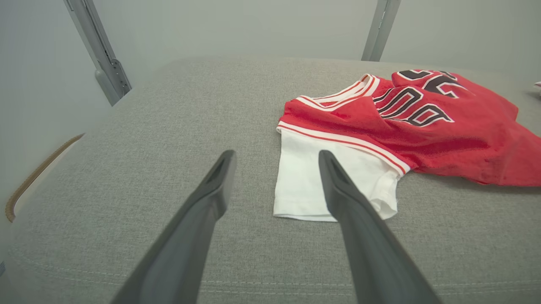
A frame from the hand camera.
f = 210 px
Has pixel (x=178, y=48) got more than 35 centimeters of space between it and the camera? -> Yes
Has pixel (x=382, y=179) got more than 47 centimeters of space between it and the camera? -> No
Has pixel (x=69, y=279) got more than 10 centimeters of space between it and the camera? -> Yes
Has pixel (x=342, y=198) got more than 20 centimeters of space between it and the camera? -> No
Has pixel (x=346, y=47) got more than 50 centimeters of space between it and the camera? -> Yes
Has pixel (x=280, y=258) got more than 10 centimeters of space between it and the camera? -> Yes
